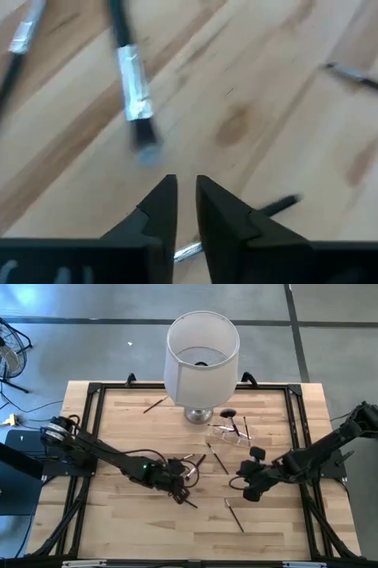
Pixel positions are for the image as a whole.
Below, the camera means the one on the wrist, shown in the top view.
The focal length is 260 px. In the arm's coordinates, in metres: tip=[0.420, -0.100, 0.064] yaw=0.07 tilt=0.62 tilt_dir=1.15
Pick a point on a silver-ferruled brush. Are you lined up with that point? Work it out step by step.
Silver-ferruled brush: pixel (127, 75)
Where the gripper would land if lowered straight down: (155, 190)
Error right in the picture ≈ -0.021 m
Error up in the picture ≈ 0.074 m
Picture right, in the arm's axes = (cos(yaw), sin(yaw)) = (cos(0.07), sin(0.07)) = (0.998, 0.070)
Picture up, in the arm's axes = (-sin(yaw), cos(yaw)) = (-0.070, 0.998)
Move = error right × picture right + error up × picture up = -0.021 × (0.998, 0.070) + 0.074 × (-0.070, 0.998) = (-0.026, 0.072) m
New position = tip + move = (0.420, -0.100) + (-0.026, 0.072) = (0.394, -0.028) m
Distance to move = √((-0.026)² + 0.072²) = 0.077 m
Lined up (within 0.02 m)? 0.077 ≥ 0.02, so no
